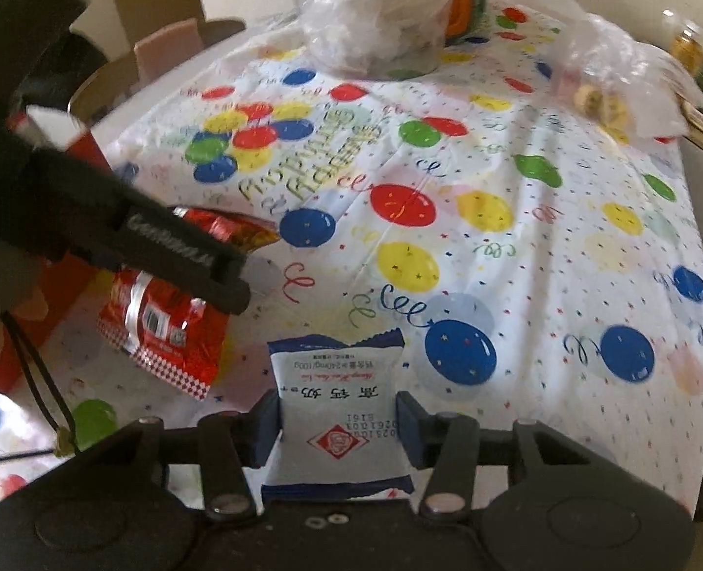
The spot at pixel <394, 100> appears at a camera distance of 13.5 inches.
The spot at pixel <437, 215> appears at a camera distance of 9.9 inches.
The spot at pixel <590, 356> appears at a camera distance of 7.4 inches.
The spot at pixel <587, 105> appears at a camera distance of 13.3 inches.
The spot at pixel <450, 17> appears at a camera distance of 15.6 inches.
